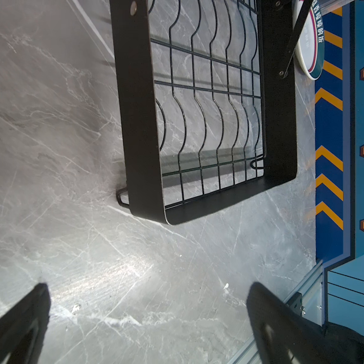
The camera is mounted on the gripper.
Q1. depth of the rack at (139, 126)
A1. about 15.5 cm

Q2. depth of the spot at (236, 218)
A2. about 36.4 cm

Q3. depth of the spot at (350, 137)
A3. about 66.2 cm

